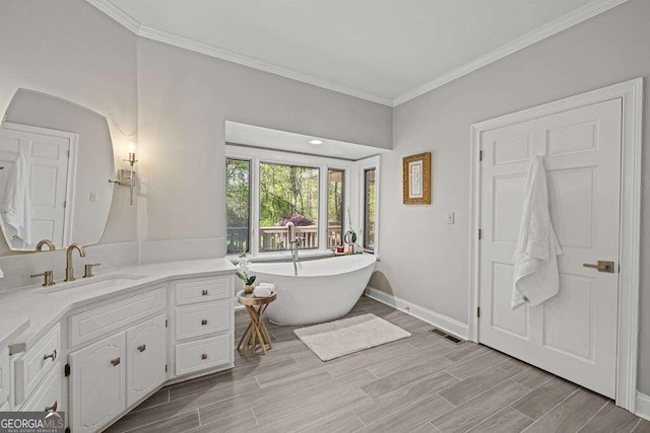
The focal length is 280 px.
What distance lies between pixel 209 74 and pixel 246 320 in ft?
8.86

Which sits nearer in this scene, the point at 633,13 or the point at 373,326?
the point at 633,13

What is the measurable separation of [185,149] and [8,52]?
3.83 ft

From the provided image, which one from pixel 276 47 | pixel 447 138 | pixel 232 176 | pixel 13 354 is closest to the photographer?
pixel 13 354

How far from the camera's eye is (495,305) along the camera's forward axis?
2662 mm

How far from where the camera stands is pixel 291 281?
9.78 ft

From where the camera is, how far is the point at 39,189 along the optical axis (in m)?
1.72

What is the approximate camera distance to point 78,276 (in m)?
1.96

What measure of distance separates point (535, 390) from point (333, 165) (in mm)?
3569

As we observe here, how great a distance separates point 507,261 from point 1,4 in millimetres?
3987

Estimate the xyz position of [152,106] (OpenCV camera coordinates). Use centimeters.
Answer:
(-152, -97, 245)

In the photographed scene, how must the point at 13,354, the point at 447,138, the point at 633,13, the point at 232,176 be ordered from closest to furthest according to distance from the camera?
the point at 13,354
the point at 633,13
the point at 447,138
the point at 232,176

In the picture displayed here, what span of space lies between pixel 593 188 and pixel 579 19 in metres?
1.28

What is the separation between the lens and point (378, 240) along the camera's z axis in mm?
4160

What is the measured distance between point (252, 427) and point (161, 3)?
3.07 m

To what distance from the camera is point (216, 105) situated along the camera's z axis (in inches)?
108

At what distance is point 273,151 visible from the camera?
3996 millimetres

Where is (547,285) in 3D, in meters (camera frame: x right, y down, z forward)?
(1.80, 0.56, 2.24)

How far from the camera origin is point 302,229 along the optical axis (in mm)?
4422

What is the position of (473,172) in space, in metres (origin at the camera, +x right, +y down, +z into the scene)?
(1.52, -0.45, 2.82)

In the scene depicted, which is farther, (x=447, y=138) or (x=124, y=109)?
(x=447, y=138)

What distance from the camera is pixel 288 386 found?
2.11 m

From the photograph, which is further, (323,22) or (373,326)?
(373,326)
